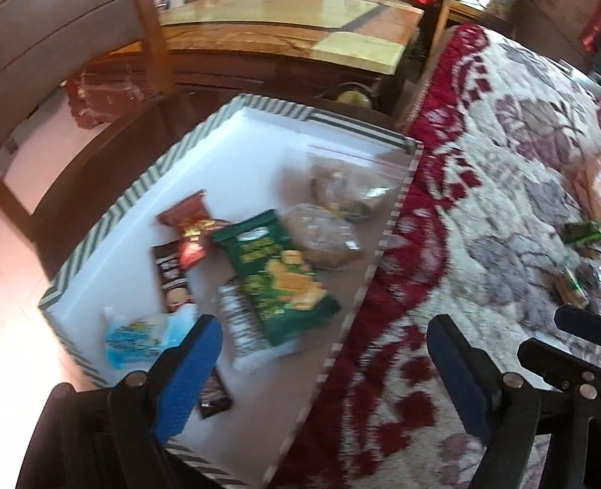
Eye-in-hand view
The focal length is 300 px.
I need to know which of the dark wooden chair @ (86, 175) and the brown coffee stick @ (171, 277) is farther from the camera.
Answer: The dark wooden chair.
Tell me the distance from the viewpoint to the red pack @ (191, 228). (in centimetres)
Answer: Roughly 21.8 cm.
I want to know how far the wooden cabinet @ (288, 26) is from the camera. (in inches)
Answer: Roughly 22.3 in.
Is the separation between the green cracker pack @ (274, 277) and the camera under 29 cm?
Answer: Yes.
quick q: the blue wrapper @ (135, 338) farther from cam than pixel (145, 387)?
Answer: Yes.
